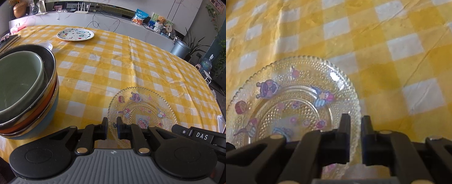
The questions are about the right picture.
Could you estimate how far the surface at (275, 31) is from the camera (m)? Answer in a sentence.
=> The distance from the camera to the surface at (275, 31) is 0.289 m.
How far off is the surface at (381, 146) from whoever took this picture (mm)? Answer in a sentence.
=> The z-distance from the camera to the surface at (381, 146) is 93 mm.
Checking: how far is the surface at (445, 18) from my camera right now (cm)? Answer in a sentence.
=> Seen from the camera, the surface at (445, 18) lies at a depth of 20.4 cm.
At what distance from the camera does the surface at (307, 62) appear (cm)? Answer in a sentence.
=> From the lens, the surface at (307, 62) is about 19.5 cm away.
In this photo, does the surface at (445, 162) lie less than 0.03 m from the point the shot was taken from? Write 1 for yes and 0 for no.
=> 0
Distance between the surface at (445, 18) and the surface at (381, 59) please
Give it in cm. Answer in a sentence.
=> Measured in 3D, the distance from the surface at (445, 18) to the surface at (381, 59) is 7.9 cm.
